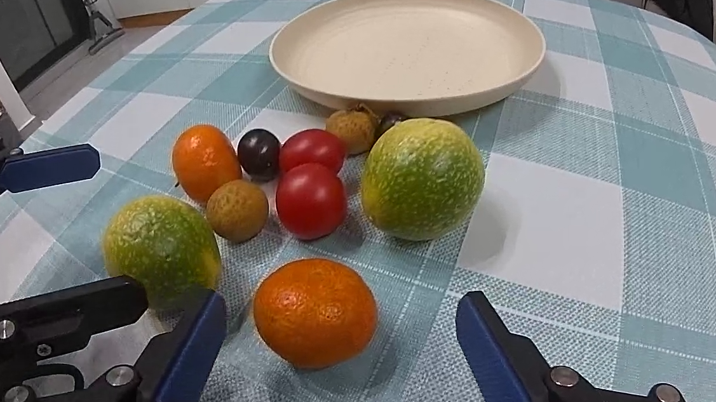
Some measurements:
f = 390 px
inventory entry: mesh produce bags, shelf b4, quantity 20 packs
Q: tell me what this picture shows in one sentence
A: a gripper reaches toward an orange citrus fruit on a checkered tablecloth, with other small fruits and an empty cream-colored dish behind it.
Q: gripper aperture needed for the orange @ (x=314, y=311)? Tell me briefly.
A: Best guess: 3.6 centimeters.
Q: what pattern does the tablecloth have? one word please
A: checkered
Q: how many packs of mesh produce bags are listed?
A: 20 packs
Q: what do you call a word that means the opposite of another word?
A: an antonym
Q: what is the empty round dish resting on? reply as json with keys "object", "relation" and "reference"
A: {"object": "round dish", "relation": "on", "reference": "tablecloth"}
